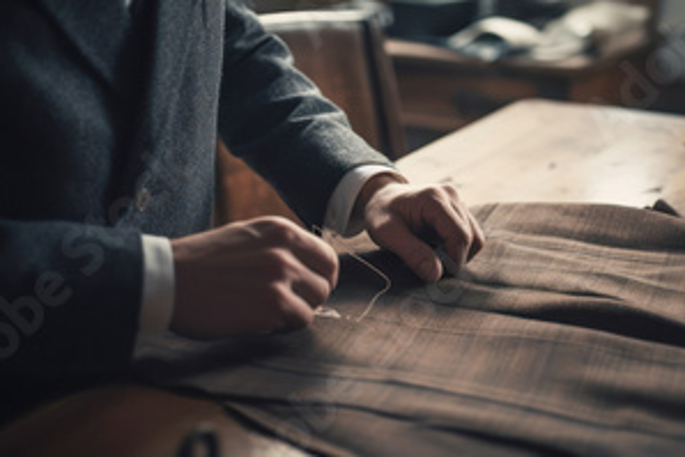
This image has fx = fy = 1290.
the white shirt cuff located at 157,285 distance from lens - 935 millimetres
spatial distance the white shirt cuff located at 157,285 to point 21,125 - 202 millimetres
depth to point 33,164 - 1051 millimetres
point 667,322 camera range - 998 millimetres
